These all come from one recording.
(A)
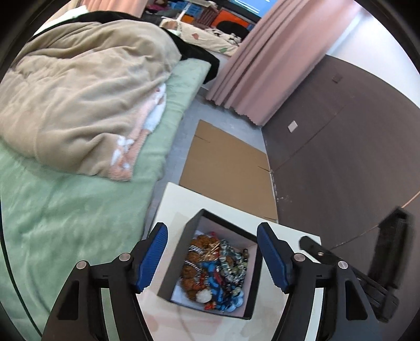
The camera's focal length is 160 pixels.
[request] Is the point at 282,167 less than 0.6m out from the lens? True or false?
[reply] false
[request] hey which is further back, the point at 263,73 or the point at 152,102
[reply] the point at 263,73
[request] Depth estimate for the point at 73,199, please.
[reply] 0.164m
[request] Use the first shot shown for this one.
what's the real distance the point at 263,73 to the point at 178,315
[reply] 1.601m
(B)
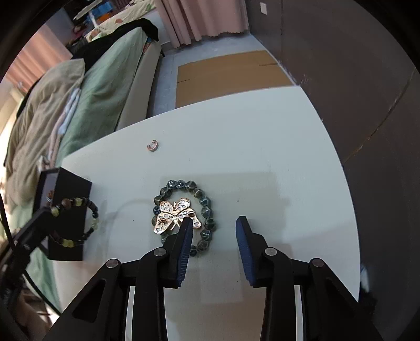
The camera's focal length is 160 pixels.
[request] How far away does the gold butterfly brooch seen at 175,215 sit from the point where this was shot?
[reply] 0.137m
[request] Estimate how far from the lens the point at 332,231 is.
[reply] 0.103m
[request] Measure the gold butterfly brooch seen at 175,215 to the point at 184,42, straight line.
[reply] 1.524m
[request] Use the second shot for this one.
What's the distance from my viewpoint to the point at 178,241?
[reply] 0.089m
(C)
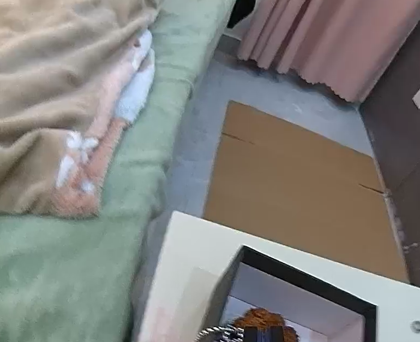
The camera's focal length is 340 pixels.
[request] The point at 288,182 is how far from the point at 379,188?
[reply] 0.440m
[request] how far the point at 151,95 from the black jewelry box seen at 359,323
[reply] 0.339m
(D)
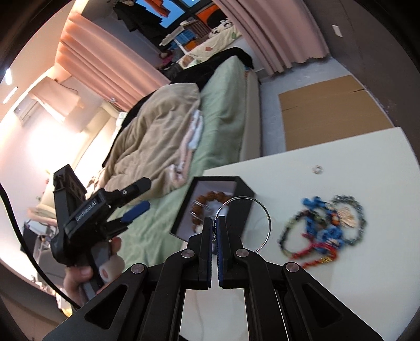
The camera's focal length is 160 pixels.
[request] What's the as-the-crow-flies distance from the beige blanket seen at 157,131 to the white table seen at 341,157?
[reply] 0.591m
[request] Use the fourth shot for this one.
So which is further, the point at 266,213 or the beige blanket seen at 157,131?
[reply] the beige blanket seen at 157,131
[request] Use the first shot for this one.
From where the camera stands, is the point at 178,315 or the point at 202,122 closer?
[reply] the point at 178,315
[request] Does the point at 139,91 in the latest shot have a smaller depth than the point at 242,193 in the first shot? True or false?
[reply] false
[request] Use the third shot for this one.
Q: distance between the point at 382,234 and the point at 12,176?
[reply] 1.102m
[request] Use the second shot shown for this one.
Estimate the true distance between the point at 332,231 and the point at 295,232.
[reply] 0.035m
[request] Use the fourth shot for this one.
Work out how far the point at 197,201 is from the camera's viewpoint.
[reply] 0.289m
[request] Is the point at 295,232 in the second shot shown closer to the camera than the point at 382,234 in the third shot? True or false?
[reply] true
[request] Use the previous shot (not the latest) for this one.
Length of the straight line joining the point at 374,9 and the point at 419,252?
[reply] 1.076m
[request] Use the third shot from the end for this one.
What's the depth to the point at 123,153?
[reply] 0.184m
